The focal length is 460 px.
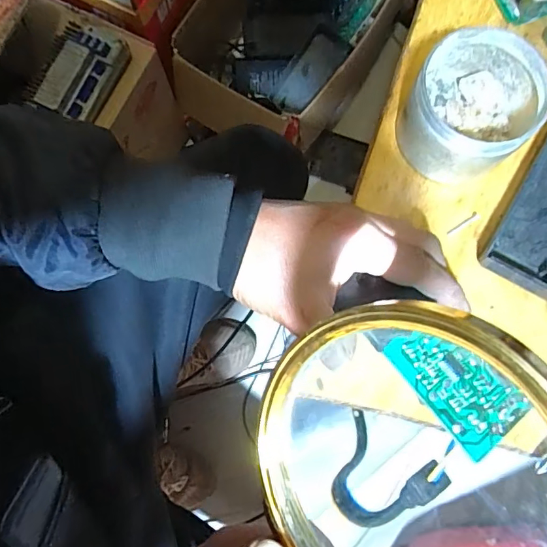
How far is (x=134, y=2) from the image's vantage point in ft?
2.142

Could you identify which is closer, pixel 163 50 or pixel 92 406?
pixel 92 406

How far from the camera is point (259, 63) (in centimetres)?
81.7

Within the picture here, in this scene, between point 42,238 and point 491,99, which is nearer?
point 42,238

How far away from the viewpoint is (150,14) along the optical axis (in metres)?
0.705

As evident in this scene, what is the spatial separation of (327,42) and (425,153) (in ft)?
1.921

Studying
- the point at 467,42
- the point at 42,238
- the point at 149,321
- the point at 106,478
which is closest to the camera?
the point at 42,238

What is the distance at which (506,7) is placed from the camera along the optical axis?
365 mm

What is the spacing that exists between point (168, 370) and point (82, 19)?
51.0cm

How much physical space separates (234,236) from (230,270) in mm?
20

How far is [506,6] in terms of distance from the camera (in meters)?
0.365

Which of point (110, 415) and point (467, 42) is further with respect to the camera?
point (110, 415)

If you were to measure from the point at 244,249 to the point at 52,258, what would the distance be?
107 mm

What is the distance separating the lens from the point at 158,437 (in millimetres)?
431

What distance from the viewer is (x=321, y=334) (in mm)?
131

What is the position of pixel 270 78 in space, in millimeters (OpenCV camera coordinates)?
(-5, -345, 821)

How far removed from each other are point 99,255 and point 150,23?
0.593 metres

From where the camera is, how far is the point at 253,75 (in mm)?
820

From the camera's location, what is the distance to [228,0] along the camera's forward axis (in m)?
0.818

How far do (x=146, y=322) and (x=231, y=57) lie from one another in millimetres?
627

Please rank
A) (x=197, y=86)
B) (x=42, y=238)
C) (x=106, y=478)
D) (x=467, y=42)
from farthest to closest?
(x=197, y=86) → (x=106, y=478) → (x=467, y=42) → (x=42, y=238)

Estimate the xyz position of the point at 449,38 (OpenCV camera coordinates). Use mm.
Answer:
(114, -153, 301)

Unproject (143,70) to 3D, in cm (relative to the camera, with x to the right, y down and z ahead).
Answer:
(-18.2, -28.5, 65.1)
